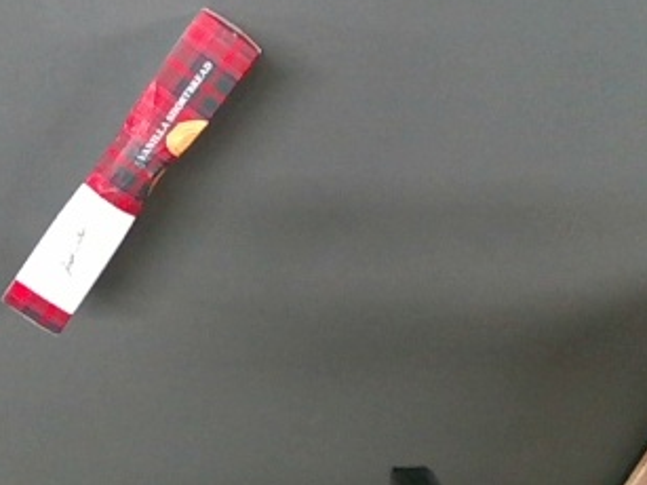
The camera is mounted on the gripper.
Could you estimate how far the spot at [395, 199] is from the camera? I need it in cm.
57.6

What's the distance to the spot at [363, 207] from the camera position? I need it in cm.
57.4

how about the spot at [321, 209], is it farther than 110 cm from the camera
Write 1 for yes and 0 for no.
0

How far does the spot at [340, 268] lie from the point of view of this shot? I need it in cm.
58.3

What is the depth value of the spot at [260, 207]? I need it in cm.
56.1

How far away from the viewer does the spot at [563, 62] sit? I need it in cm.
56.6

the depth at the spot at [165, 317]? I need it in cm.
57.3

